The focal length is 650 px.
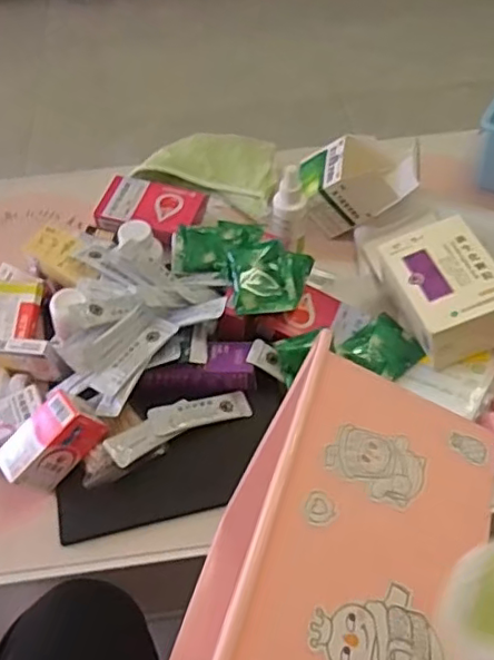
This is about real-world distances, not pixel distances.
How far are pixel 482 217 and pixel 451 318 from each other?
0.192 metres

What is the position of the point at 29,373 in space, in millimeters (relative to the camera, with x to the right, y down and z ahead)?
(-245, 49, 732)

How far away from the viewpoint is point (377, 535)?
29.0cm

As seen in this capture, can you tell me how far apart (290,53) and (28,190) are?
120.9 cm

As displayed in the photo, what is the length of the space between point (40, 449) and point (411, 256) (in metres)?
0.444

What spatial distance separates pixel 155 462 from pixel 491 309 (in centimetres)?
38.2

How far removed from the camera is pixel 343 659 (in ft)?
0.841

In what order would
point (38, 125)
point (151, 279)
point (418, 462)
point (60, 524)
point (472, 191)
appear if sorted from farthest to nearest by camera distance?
point (38, 125), point (472, 191), point (151, 279), point (60, 524), point (418, 462)

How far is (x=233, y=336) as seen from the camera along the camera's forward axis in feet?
2.384

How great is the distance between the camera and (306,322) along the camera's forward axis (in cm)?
73.6

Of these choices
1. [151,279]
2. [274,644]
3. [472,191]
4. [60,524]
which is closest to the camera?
[274,644]

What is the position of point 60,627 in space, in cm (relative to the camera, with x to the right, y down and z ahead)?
(-14.2, 22.6, 49.4)

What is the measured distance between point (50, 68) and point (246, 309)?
1.439m

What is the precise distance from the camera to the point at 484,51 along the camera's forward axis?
1.823m

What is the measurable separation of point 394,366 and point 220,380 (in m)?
0.193

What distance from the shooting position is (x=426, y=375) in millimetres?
716

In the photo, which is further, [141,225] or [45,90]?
[45,90]

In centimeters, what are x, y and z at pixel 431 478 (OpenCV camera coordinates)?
(8.9, 7.1, 31.1)

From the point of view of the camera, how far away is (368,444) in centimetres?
31.3

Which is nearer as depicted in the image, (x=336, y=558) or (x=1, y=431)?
(x=336, y=558)

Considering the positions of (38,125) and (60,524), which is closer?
(60,524)

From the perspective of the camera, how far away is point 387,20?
6.410 ft

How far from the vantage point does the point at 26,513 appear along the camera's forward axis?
2.148ft
